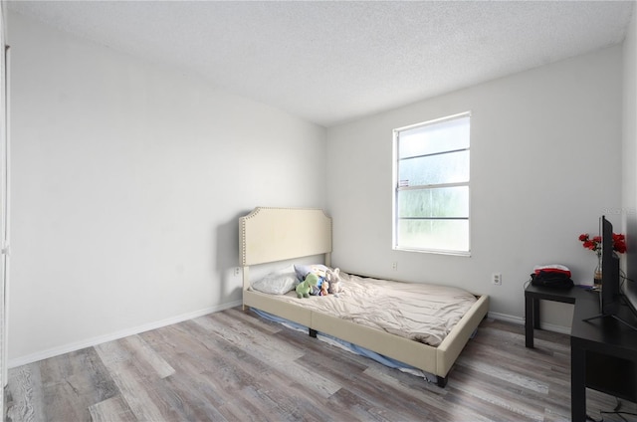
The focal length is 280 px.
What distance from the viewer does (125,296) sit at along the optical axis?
2.59 meters

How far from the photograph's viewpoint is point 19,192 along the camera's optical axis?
6.82ft

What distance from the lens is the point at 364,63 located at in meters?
2.71

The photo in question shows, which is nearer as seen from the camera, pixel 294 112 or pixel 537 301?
pixel 537 301

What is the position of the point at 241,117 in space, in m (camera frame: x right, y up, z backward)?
(-0.95, 1.15, -3.48)

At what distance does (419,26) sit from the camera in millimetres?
2197

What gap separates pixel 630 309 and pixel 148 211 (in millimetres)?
3792

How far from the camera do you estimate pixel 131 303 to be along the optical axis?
103 inches

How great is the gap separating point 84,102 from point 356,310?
2.94m

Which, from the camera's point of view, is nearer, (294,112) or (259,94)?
(259,94)

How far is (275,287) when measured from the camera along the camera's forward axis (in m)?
3.16

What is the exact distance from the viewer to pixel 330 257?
14.9 feet

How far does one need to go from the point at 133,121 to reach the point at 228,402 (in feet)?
8.16

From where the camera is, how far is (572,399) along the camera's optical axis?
1.44 metres

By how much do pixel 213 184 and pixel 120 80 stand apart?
125 centimetres

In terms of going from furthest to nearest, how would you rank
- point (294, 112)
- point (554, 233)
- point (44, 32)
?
point (294, 112)
point (554, 233)
point (44, 32)

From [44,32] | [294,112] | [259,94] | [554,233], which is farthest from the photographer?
[294,112]

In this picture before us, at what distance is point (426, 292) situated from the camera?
123 inches

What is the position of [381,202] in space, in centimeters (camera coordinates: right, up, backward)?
(89, 12, -396)

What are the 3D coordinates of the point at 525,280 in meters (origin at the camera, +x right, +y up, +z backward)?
(2.09, -0.70, -2.86)

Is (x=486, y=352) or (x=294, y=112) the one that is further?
(x=294, y=112)

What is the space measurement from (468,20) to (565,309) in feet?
8.75

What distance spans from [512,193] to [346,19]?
234cm
